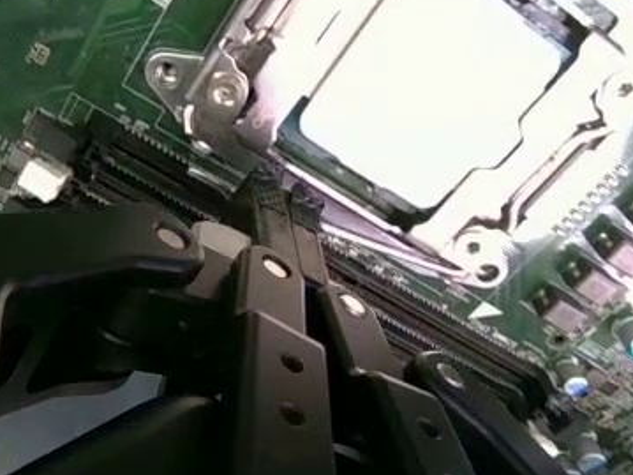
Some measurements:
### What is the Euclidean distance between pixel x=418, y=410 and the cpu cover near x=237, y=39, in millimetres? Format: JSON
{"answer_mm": 85}

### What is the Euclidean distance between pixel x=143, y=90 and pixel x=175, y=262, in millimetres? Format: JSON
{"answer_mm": 61}

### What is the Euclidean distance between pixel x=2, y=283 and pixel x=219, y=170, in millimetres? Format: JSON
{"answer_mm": 86}

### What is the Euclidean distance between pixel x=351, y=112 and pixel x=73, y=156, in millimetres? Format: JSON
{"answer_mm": 59}

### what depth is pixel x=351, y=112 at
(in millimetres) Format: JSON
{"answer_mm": 152}

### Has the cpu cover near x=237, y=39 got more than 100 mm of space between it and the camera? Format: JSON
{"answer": true}

